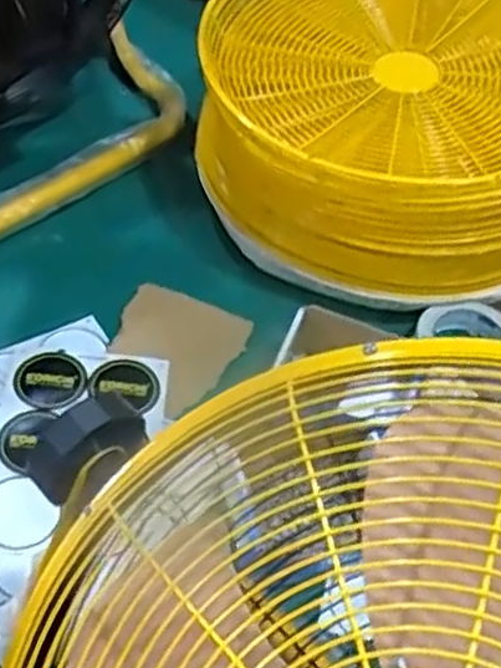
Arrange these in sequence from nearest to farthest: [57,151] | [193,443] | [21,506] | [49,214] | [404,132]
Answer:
[193,443], [21,506], [404,132], [49,214], [57,151]

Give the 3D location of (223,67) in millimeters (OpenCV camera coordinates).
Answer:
(-30, -288, 894)

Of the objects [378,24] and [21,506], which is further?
[378,24]

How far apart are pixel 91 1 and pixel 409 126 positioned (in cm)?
40.7

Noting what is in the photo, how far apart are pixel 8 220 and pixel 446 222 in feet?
1.51

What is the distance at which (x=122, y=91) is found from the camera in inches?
42.47

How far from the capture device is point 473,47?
2.946ft

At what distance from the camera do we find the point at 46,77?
0.98 meters

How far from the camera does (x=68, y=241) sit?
91.4cm

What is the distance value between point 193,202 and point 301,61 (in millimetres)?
197

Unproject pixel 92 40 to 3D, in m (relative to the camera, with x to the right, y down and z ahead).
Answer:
(-0.191, -0.354, 0.995)

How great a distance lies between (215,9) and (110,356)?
402 millimetres

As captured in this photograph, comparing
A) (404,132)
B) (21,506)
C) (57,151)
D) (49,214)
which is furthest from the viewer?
(57,151)

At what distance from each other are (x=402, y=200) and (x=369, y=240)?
0.06 m

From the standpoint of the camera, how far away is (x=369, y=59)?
0.92 metres

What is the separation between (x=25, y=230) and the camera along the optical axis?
0.90 metres

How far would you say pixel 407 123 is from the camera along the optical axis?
0.83m

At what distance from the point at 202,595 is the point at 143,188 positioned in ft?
2.02

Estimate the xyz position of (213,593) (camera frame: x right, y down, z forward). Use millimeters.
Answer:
(-19, 136, 423)

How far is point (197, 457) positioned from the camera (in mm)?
425

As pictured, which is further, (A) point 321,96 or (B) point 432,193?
(A) point 321,96

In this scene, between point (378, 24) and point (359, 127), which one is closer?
point (359, 127)

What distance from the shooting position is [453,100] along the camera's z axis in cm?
86.6
